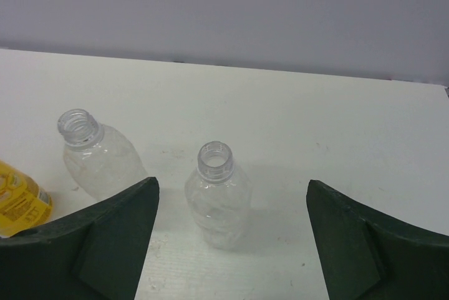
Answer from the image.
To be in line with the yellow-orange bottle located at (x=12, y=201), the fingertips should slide 25.9 centimetres left.
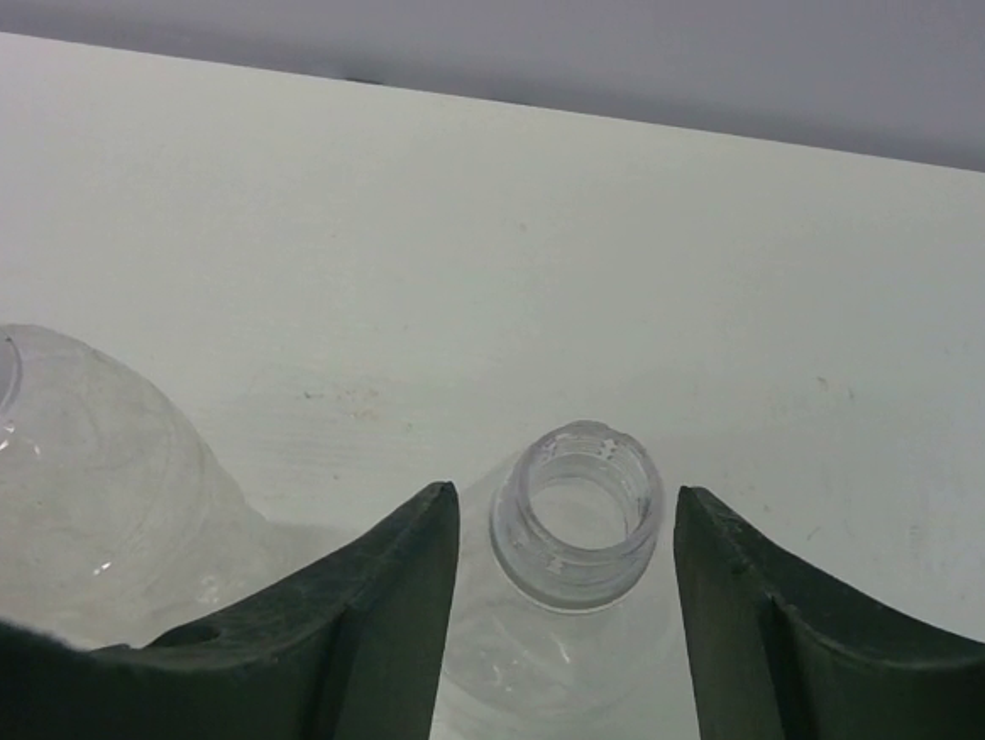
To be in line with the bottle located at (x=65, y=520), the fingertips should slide 10.8 centimetres left.
